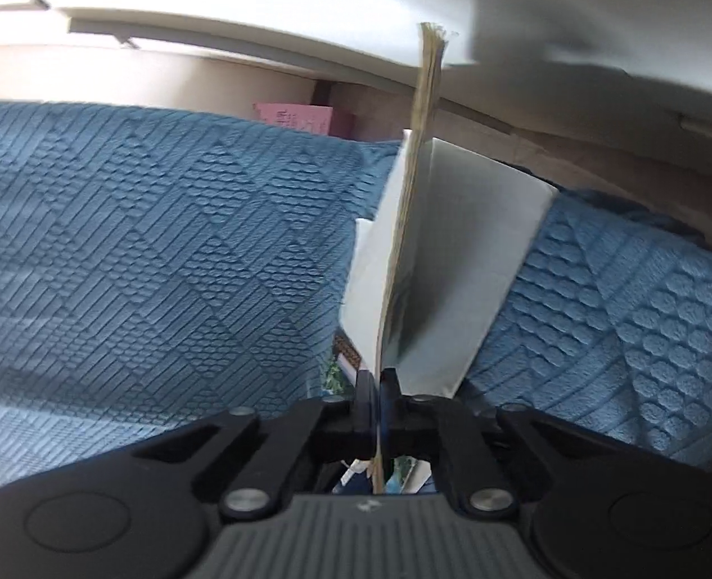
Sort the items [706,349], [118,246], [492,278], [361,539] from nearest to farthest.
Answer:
[361,539] < [706,349] < [492,278] < [118,246]

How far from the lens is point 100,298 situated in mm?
359

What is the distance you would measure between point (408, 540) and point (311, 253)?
1.204 feet

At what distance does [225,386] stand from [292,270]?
165 mm

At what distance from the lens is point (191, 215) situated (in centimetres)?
35.1

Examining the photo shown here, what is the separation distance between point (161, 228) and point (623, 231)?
352 millimetres

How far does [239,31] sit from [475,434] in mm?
402

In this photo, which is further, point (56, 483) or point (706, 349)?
point (706, 349)

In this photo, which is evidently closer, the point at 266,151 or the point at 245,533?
the point at 245,533

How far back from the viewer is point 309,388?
0.496 m

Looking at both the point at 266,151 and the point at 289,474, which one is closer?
the point at 289,474

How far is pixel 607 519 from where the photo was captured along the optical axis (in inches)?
1.80

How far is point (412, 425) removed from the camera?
3.62 inches

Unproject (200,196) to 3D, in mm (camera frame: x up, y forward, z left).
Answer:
(82, 346, 138)

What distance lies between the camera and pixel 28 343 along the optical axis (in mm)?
360

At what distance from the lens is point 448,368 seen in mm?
256

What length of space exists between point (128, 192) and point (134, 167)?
24 mm

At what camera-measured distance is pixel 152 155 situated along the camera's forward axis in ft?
1.030

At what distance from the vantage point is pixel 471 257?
0.234m

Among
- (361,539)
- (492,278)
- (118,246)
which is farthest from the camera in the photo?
(118,246)

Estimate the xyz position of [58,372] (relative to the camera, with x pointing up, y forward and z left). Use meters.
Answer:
(-0.097, 0.387, 0.345)

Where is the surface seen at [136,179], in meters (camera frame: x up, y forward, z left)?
(0.094, 0.318, 0.191)

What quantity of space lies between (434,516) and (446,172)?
0.213 meters
